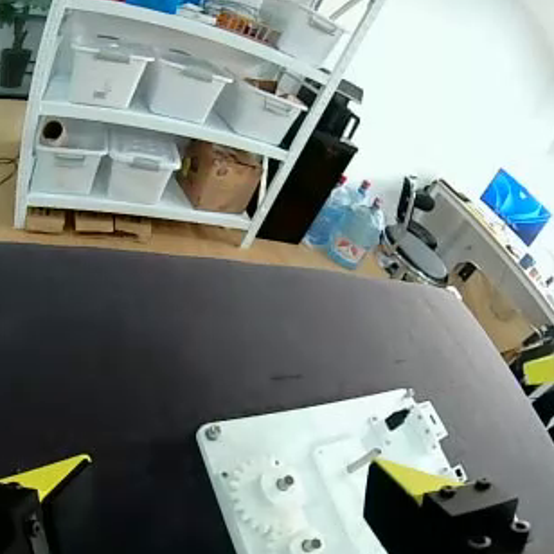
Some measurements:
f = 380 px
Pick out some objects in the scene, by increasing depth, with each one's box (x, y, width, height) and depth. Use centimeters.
clear plastic storage bin: [68, 38, 87, 70], 99.6 cm
white storage shelf: [40, 76, 248, 84], 100.6 cm
clear plastic storage bin: [146, 50, 86, 72], 115.0 cm
clear plastic storage bin: [32, 121, 76, 73], 123.6 cm
clear plastic storage bin: [216, 79, 90, 67], 131.4 cm
cardboard box: [25, 209, 42, 25], 131.9 cm
clear plastic storage bin: [108, 130, 74, 73], 132.5 cm
cardboard box: [74, 210, 41, 24], 143.7 cm
cardboard box: [178, 140, 85, 74], 151.8 cm
white storage shelf: [29, 164, 221, 66], 155.2 cm
large water bottle: [327, 198, 58, 70], 187.4 cm
large water bottle: [304, 176, 67, 72], 190.3 cm
computer monitor: [482, 169, 68, 76], 230.8 cm

